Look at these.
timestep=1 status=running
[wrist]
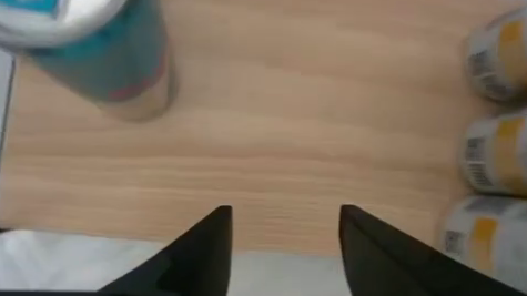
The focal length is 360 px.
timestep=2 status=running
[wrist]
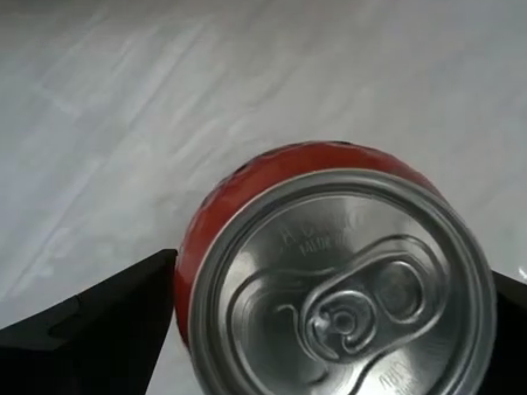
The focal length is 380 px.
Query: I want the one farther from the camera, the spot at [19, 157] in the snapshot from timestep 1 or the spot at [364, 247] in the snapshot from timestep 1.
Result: the spot at [19, 157] in the snapshot from timestep 1
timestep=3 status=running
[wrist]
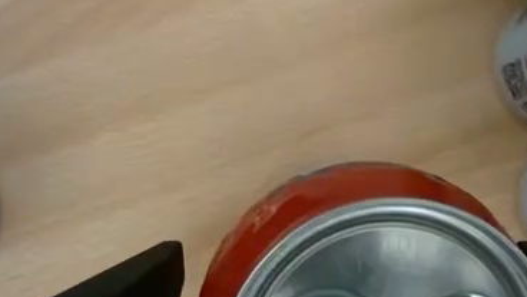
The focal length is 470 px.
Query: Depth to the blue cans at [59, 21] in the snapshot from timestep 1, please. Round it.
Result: approximately 0.09 m
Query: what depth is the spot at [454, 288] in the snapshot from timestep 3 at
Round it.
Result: approximately 0.07 m
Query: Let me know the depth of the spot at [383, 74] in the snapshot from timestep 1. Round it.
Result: approximately 0.24 m
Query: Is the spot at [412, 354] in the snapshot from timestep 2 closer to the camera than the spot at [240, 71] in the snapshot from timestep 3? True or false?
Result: true
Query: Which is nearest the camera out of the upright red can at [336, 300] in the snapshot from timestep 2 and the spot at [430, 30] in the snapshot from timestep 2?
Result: the upright red can at [336, 300] in the snapshot from timestep 2
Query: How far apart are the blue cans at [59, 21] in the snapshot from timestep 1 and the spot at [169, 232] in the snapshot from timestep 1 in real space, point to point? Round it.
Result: approximately 0.15 m
